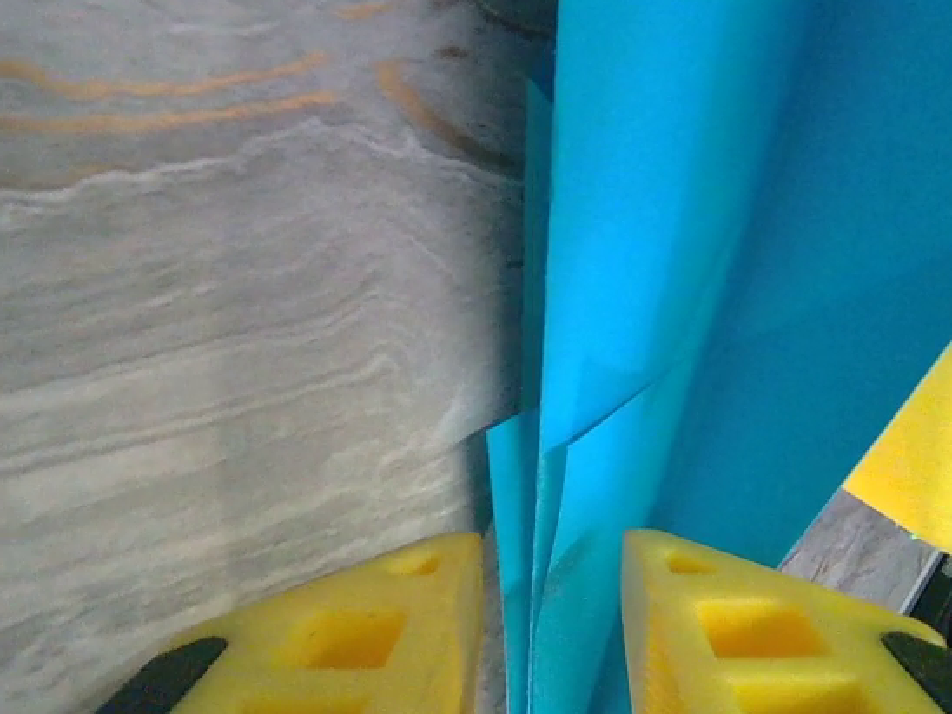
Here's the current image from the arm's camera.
> Is the thin cyan-blue paper sheet at 796,179 within a radius of 9 cm around the gripper fingertips? (yes/no)
Yes.
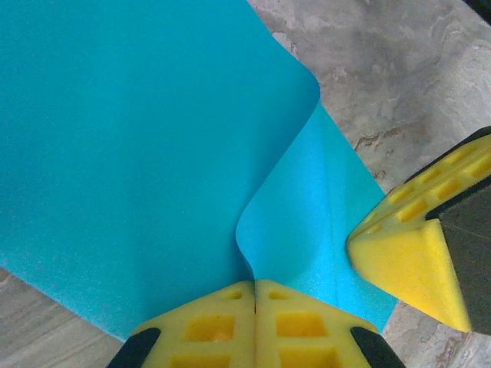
> Is the curled paper sheet at 152,116 within a radius of 10 cm around the gripper fingertips? (yes/no)
Yes.
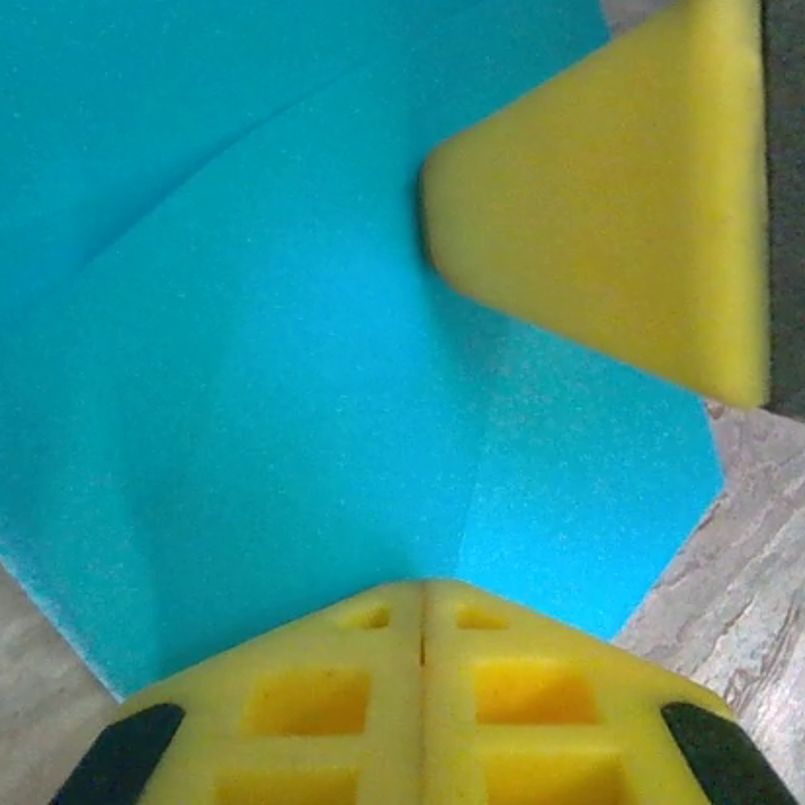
> Is the blue paper at 94,221 within a radius of 10 cm around the gripper fingertips? (yes/no)
Yes.
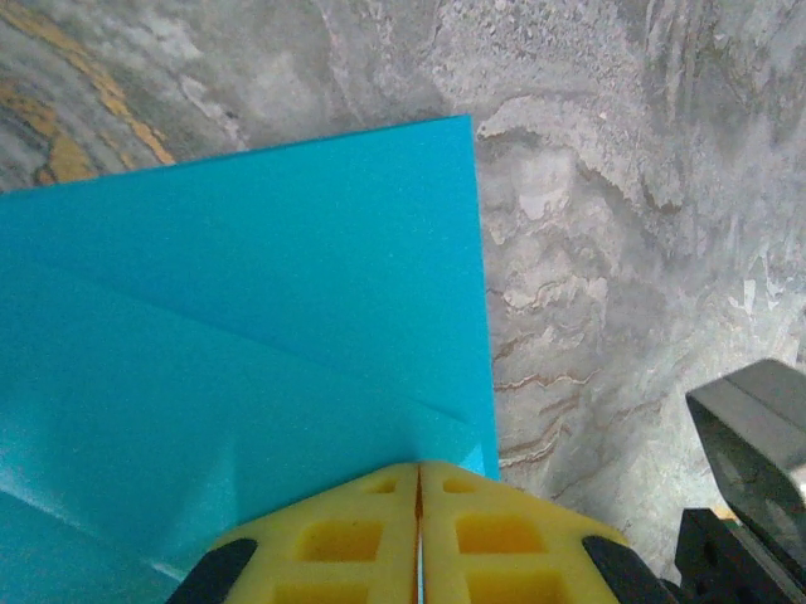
> Is the thin cyan-blue paper sheet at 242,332 within a radius of 10 cm around the gripper fingertips? (yes/no)
Yes.
